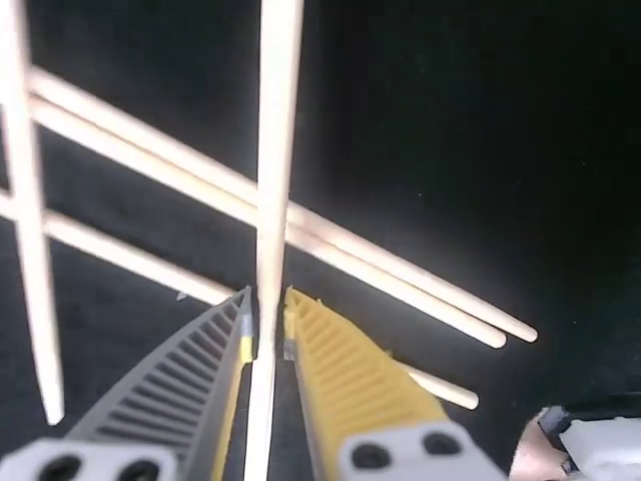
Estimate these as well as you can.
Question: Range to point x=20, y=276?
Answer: About 0.151m

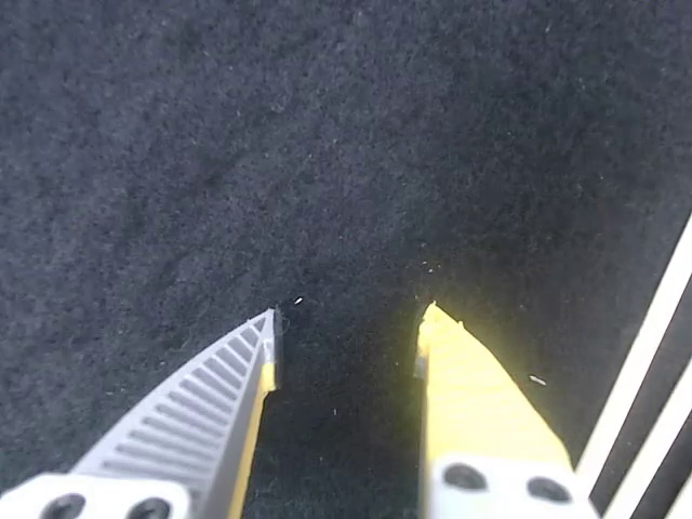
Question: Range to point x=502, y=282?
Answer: About 0.130m

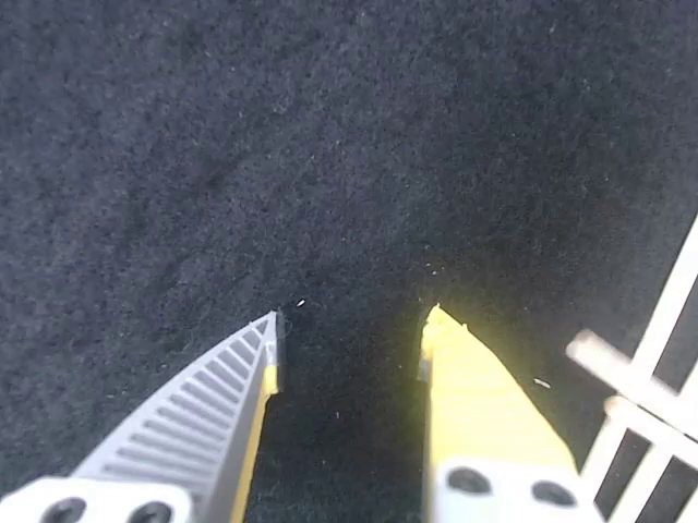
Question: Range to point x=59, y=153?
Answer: About 0.110m

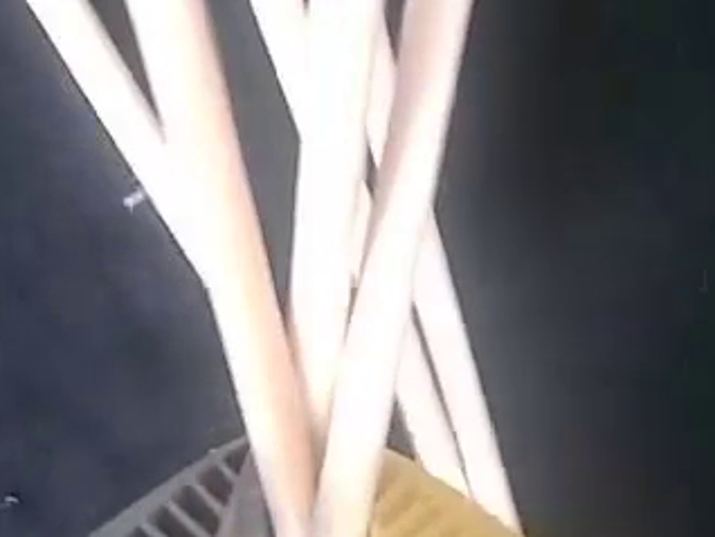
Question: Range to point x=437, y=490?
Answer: About 0.115m

